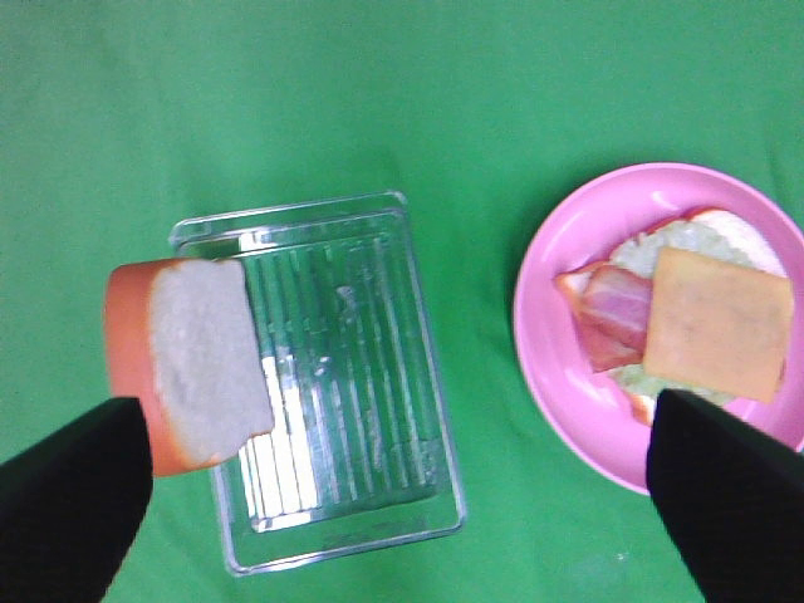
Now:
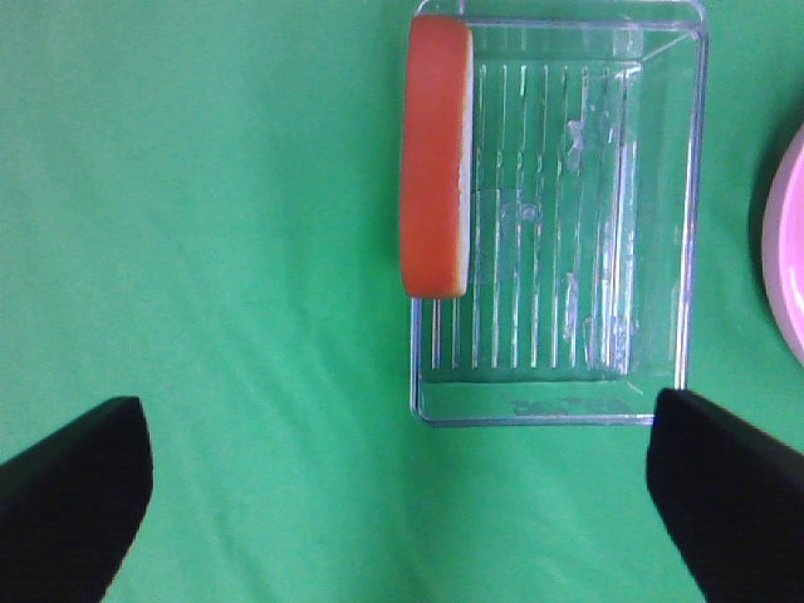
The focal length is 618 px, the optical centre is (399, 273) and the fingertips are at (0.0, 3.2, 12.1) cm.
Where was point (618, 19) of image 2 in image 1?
[339, 215]
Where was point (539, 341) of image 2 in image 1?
[355, 475]
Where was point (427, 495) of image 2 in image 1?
out of view
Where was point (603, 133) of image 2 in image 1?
[370, 291]
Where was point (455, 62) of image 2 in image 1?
[140, 299]
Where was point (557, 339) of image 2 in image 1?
[370, 471]
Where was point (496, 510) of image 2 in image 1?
out of view
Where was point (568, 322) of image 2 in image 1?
[376, 453]
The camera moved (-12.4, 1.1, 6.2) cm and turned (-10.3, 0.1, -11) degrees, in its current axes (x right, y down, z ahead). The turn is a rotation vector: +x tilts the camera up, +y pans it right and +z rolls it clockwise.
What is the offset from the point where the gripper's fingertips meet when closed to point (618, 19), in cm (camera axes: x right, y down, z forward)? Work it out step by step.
Same point in image 1: (339, 215)
Lens distortion: small
Corrected for the turn = (339, 215) rotated by (10.3, -0.1, 11) degrees = (359, 89)
Disparity in x = 359 - 618 = -259 px
Pixels from centre = 359 - 399 = -40 px
Depth = (focal length · move right - pixels from centre · move ahead) / disparity = (618 · (-12.4) - (-40) · 6.2) / (-259) = (-7663.2 - (-248)) / (-259) = -7415.2 / (-259) = 28.6 cm
Right of the camera ≈ 10.0 cm
Down from the camera ≈ -11.6 cm
From the fingertips = (right, down, depth) - fingertips = (10.0, -11.6, 28.6) - (0.0, 3.2, 12.1) = (10.0, -14.8, 16.5) cm
If I closed now, would that point be between the fingertips? no
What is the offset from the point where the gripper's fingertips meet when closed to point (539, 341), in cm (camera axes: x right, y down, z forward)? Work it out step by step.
Same point in image 1: (355, 475)
Lens distortion: small
Corrected for the turn = (355, 475) rotated by (10.3, -0.1, 11) degrees = (330, 347)
Disparity in x = 330 - 539 = -209 px
Pixels from centre = 330 - 399 = -69 px
Depth = (focal length · move right - pixels from centre · move ahead) / disparity = (618 · (-12.4) - (-69) · 6.2) / (-209) = (-7663.2 - (-427.8)) / (-209) = -7235.4 / (-209) = 34.6 cm
Right of the camera = (x - centre x) · depth / focal length = (539 - 399) · 34.6 / 618 = 7.8 cm
Down from the camera = (y - centre y) · depth / focal length = (341 - 273) · 34.6 / 618 = 3.8 cm
From the fingertips = (right, down, depth) - fingertips = (7.8, 3.8, 34.6) - (0.0, 3.2, 12.1) = (7.8, 0.6, 22.5) cm
If I closed now, would that point be between the fingertips? no
